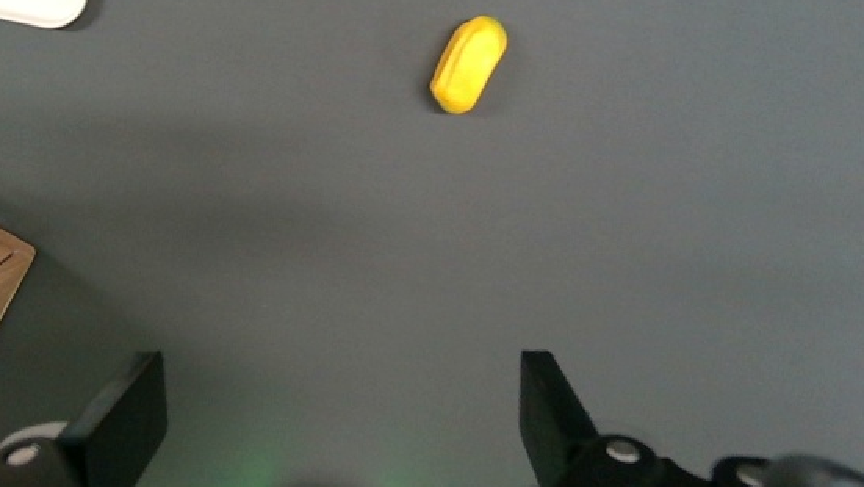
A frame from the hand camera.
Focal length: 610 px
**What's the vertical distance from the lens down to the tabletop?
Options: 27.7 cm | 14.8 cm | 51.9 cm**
51.9 cm

